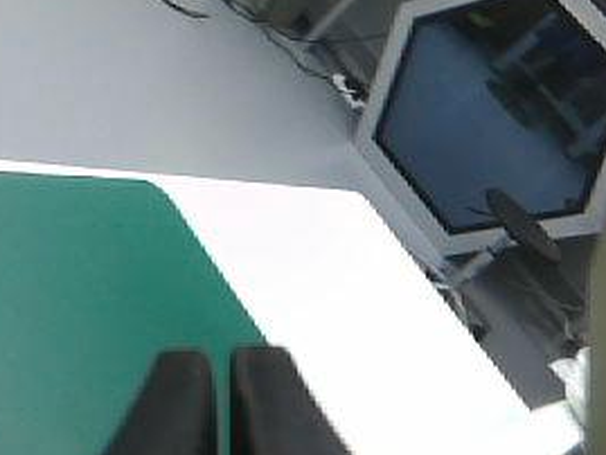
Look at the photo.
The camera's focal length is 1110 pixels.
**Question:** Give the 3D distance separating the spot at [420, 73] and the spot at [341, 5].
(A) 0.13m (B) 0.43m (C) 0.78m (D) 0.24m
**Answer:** C

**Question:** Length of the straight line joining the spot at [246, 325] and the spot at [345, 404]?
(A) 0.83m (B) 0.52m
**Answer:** B

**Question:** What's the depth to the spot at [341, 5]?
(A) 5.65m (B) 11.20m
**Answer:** A

